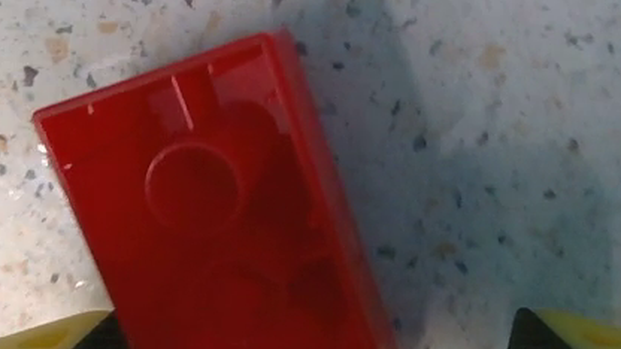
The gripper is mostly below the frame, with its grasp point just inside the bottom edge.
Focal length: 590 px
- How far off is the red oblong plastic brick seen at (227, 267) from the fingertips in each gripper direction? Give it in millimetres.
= left: 12; up: 24; back: 11
